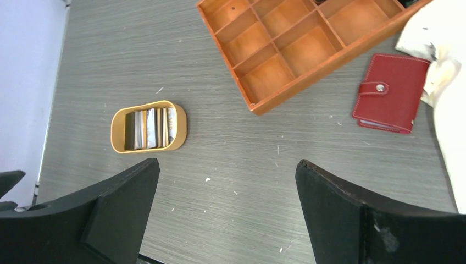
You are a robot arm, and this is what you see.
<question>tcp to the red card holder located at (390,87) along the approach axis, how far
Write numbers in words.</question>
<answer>Nineteen centimetres.</answer>
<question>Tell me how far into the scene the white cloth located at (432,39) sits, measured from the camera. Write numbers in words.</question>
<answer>Thirty-one centimetres.</answer>
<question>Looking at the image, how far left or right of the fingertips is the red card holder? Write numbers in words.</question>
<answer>Twenty-four centimetres to the right.</answer>
